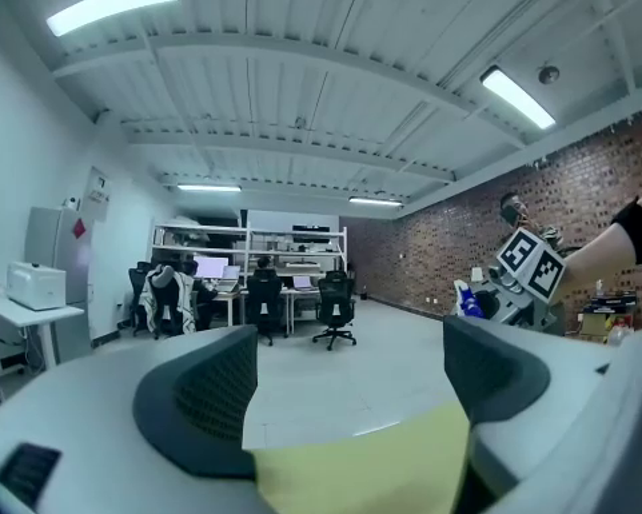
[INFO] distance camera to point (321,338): 3.1 m
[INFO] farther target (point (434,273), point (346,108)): point (434,273)
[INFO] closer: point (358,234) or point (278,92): point (278,92)
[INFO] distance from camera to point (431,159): 2.7 m
